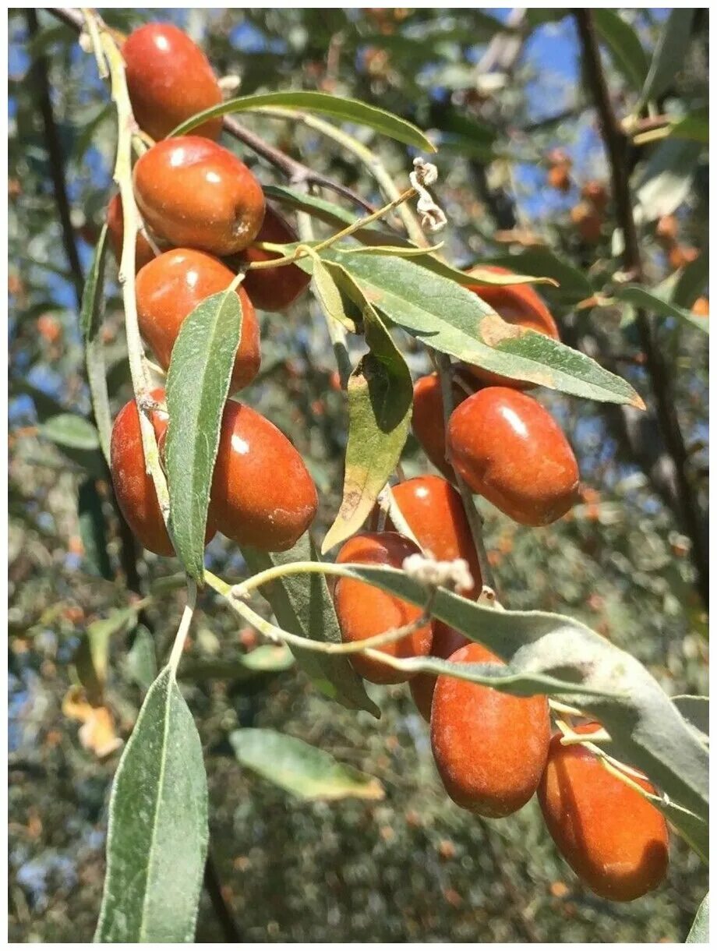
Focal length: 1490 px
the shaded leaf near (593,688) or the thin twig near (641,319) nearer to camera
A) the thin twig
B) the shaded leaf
B)
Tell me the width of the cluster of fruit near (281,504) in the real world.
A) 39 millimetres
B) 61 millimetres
B)
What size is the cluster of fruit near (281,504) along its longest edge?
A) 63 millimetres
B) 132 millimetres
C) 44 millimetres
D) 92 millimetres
B)
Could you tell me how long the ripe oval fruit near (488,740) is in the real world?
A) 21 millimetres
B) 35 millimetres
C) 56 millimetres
A)
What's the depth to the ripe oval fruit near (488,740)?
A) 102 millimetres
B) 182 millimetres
B)
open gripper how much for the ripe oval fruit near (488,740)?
15 millimetres
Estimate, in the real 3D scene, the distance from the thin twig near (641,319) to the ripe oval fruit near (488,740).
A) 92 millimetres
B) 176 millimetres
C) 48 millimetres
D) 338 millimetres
B)
